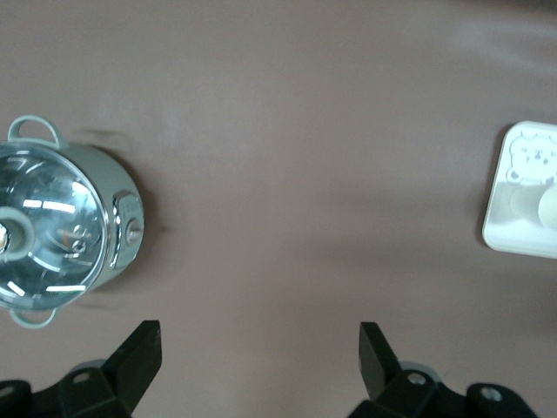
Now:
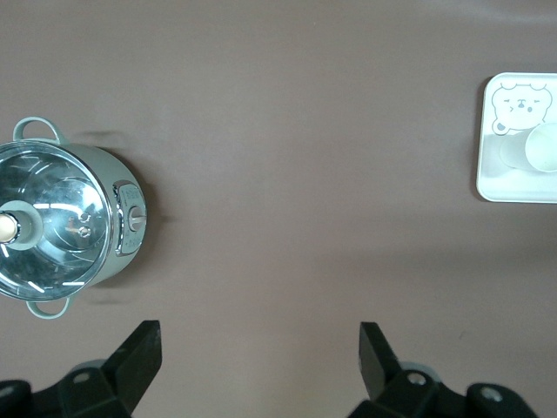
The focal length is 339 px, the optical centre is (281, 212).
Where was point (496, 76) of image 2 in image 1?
[518, 123]
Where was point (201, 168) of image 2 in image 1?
[205, 181]
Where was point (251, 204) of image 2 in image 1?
[254, 224]
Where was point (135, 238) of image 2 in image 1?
[130, 251]
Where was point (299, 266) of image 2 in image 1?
[295, 291]
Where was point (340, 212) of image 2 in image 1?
[343, 242]
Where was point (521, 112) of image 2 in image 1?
[537, 164]
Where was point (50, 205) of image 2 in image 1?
[42, 204]
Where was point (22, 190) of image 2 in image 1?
[10, 189]
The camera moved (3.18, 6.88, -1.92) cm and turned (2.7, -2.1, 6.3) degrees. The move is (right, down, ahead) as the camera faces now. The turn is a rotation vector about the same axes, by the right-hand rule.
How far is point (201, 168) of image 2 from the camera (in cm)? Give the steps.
Match in image 1: (205, 181)
Lens distortion: small
Corrected for the turn = (205, 181) rotated by (-2.7, 2.1, -6.3) degrees = (216, 205)
Parallax in y = 205 − 168 = 37 px
Pixels from centre = 205 − 212 = -7 px
Depth = (focal length × move down − pixels from centre × move ahead) / parallax = (339 × 6.88 − (-7) × (-1.92)) / 37 = (2332.32 − 13.44) / 37 = 2318.88 / 37 = 62.7 cm
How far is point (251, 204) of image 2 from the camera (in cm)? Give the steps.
Match in image 1: (254, 224)
Lens distortion: small
Corrected for the turn = (254, 224) rotated by (-2.7, 2.1, -6.3) degrees = (269, 242)
Parallax in y = 242 − 204 = 38 px
Pixels from centre = 242 − 212 = 30 px
Depth = (focal length × move down − pixels from centre × move ahead) / parallax = (339 × 6.88 − 30 × (-1.92)) / 38 = (2332.32 − (-57.6)) / 38 = 2389.92 / 38 = 62.9 cm
